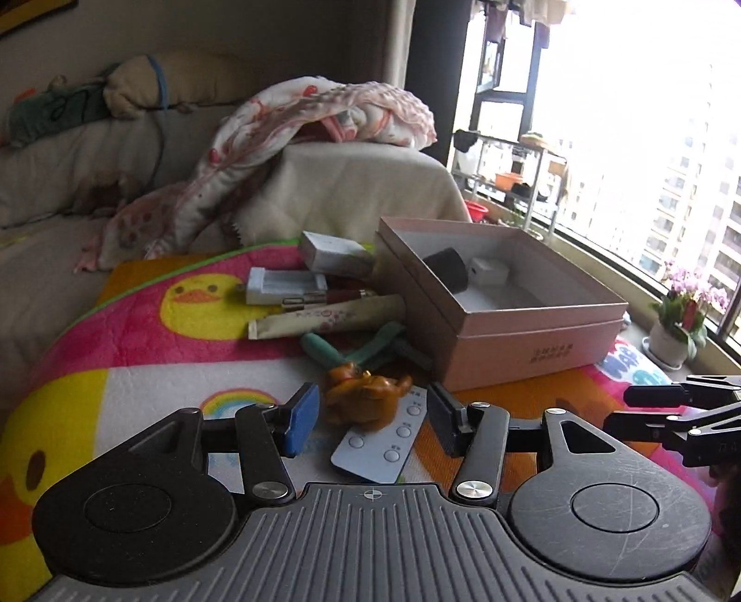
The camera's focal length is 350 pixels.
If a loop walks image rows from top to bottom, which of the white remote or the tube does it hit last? the white remote
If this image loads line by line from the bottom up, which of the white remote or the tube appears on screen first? the white remote
